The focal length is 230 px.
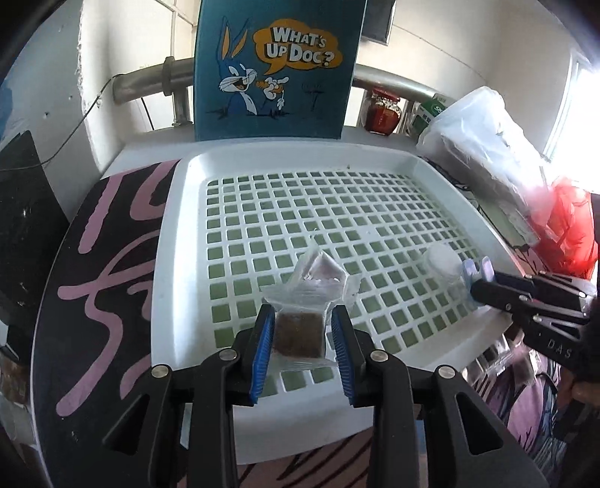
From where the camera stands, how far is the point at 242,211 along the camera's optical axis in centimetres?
19.1

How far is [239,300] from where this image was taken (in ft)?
0.447

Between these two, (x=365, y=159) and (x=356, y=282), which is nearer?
(x=356, y=282)

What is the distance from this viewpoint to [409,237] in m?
0.199

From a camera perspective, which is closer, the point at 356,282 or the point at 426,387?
the point at 426,387

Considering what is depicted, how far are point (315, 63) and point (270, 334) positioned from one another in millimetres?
383

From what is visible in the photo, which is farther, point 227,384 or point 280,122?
point 280,122

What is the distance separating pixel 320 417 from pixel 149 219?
0.689 feet

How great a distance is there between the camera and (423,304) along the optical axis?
0.494 feet

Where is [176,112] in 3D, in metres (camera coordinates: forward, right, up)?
(0.343, -0.245, 0.274)

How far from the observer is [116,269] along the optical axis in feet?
0.469

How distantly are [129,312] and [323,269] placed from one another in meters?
0.138

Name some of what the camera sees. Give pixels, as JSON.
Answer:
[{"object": "clear packet", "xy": [298, 330]}]

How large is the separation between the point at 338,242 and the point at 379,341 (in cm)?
8.3

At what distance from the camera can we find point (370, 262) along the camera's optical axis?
17.2cm

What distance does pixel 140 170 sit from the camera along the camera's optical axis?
0.744 ft

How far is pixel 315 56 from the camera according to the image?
10.58 inches

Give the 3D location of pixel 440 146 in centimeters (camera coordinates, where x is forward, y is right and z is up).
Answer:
(34.5, 26.2, 19.8)
